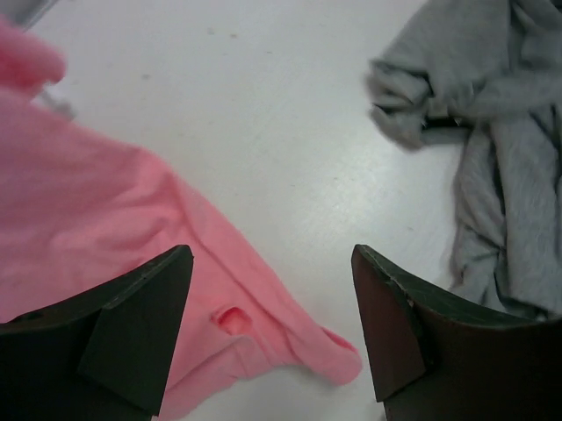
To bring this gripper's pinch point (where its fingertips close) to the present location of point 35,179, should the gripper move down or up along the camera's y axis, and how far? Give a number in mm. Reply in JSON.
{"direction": "up", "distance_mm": 42}

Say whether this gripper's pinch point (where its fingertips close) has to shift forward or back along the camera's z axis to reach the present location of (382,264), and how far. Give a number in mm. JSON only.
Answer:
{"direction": "back", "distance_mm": 35}

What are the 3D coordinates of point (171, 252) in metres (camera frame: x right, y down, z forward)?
(-0.044, 0.015, 0.134)

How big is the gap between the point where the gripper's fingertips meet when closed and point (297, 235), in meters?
0.18

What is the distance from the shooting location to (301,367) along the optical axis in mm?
309

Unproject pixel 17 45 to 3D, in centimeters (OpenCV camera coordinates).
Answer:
(-15.8, -10.1, 20.2)

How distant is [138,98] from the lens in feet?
1.22

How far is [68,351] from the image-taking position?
6.7cm

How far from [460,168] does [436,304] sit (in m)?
0.29

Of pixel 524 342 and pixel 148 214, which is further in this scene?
pixel 148 214

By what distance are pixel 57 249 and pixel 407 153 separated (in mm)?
325

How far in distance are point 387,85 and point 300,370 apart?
275 millimetres

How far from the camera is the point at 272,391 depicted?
0.31m

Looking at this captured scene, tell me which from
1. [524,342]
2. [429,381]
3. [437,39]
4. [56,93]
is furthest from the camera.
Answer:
[56,93]

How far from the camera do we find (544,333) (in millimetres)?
43

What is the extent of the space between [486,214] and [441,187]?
0.05 meters

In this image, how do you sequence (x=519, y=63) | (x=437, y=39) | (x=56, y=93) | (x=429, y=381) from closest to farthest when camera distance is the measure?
(x=429, y=381), (x=519, y=63), (x=437, y=39), (x=56, y=93)

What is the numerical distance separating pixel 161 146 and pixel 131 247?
0.11 meters

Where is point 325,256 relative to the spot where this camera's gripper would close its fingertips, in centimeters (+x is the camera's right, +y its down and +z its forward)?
(4.6, 2.3, 17.7)

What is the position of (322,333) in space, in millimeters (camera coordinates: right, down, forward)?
(33, 100, 290)

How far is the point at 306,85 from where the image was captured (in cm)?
36.2

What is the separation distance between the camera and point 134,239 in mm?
320

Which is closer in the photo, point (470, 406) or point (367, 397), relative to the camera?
point (470, 406)

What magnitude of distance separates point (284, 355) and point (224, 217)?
0.462 ft

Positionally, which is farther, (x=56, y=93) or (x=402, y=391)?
(x=56, y=93)

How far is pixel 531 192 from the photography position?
308 mm

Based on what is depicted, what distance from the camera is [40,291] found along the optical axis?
0.864 feet
